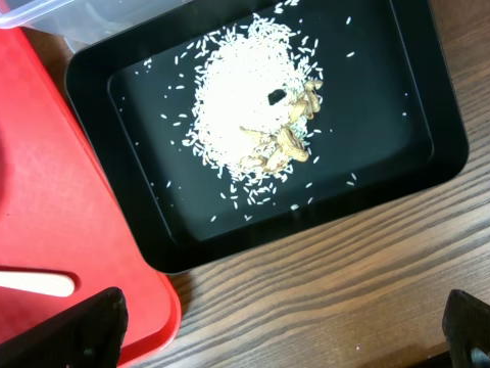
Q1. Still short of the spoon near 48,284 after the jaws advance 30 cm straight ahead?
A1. no

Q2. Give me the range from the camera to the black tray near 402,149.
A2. Around 28.2 cm.

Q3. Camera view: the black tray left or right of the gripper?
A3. I'm going with right.

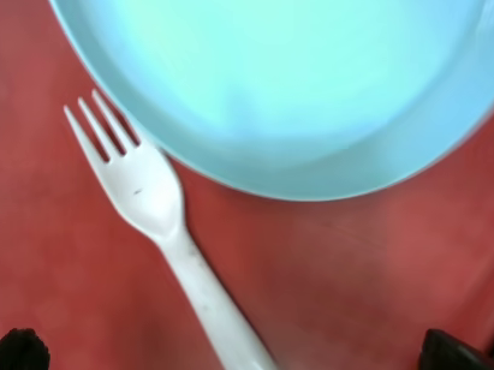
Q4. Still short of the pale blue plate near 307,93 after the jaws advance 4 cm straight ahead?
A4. yes

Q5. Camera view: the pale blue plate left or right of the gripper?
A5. I'm going with right.

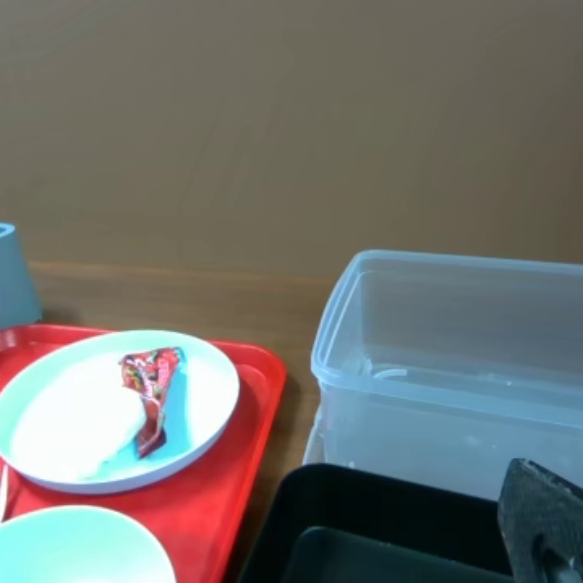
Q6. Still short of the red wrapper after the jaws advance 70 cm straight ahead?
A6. no

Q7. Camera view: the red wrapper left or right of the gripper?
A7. I'm going with left.

